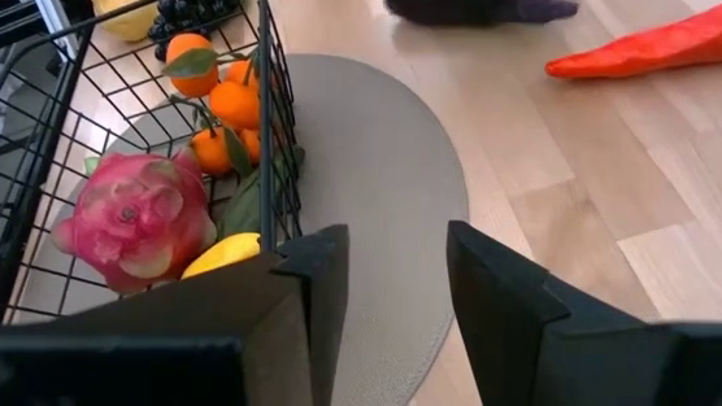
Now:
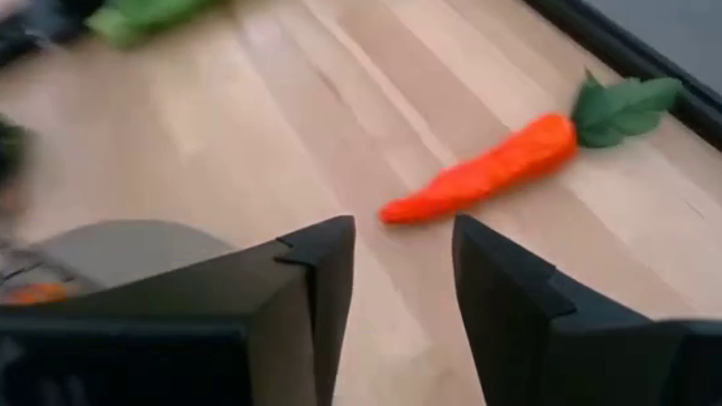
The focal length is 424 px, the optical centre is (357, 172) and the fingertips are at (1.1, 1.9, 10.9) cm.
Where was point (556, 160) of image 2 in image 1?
out of view
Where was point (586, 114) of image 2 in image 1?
out of view
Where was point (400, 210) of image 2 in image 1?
[567, 68]
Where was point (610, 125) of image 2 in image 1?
out of view
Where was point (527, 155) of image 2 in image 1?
[720, 28]
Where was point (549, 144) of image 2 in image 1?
out of view
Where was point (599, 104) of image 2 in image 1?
out of view
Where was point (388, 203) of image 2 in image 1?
[557, 60]
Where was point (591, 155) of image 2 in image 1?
out of view
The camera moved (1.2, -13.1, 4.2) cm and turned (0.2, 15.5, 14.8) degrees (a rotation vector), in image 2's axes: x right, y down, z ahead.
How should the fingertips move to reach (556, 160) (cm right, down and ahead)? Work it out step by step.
Same point in image 1: out of view, so can't triangulate
Depth ≈ 28.4 cm
Right of the camera ≈ 13.5 cm
Down from the camera ≈ -0.8 cm
From the fingertips = (right, down, depth) - fingertips = (13.5, -0.8, 28.4) - (1.1, 1.9, 10.9) = (12.4, -2.7, 17.5) cm
Between the fingers? no
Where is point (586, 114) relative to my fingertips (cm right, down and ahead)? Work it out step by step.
Same point in image 1: out of view, so can't triangulate
Depth ≈ 28.9 cm
Right of the camera ≈ 15.8 cm
Down from the camera ≈ -4.0 cm
From the fingertips = (right, down, depth) - fingertips = (15.8, -4.0, 28.9) - (1.1, 1.9, 10.9) = (14.7, -5.9, 18.0) cm
Between the fingers? no
